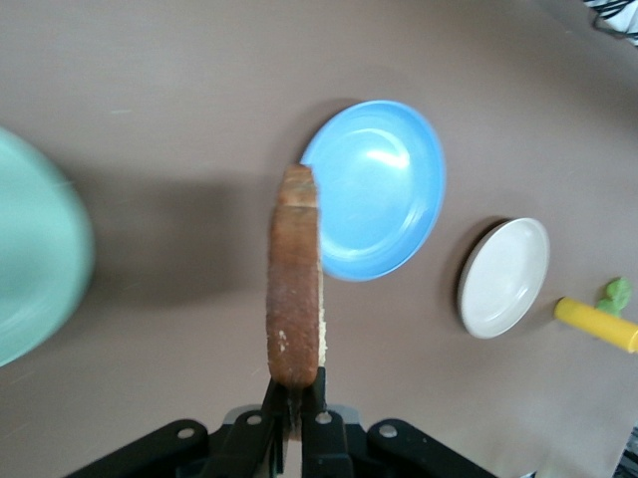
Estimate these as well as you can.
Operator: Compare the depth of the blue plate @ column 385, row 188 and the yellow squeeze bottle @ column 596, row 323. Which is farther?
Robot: The yellow squeeze bottle.
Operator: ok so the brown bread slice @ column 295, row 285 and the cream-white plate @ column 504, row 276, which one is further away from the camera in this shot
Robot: The cream-white plate.
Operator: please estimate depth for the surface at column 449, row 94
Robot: Approx. 46.8 cm.
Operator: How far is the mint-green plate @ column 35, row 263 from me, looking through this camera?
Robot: Approx. 29.9 cm.
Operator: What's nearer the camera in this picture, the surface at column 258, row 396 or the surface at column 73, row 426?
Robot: The surface at column 73, row 426.
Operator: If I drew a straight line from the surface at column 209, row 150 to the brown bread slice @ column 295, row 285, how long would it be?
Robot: Approx. 25.1 cm.
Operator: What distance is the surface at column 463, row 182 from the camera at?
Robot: Approx. 52.5 cm.
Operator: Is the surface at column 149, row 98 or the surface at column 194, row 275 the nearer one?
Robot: The surface at column 149, row 98.
